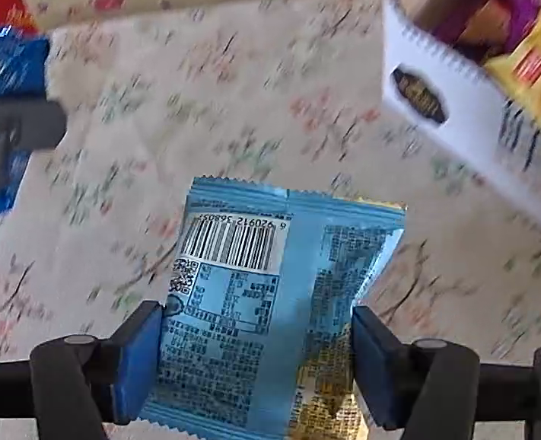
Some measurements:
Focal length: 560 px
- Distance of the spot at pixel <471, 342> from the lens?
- The camera is 23.0 cm from the spot at pixel <471, 342>.
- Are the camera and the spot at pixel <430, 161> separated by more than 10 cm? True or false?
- true
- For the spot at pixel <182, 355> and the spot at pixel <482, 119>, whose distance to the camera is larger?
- The more distant is the spot at pixel <482, 119>.
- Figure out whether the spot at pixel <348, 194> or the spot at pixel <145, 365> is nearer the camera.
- That's the spot at pixel <145, 365>.
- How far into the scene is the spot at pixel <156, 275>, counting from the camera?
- The depth is 27.1 cm.
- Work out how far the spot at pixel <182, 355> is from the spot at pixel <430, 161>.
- It comes to 19.9 cm.
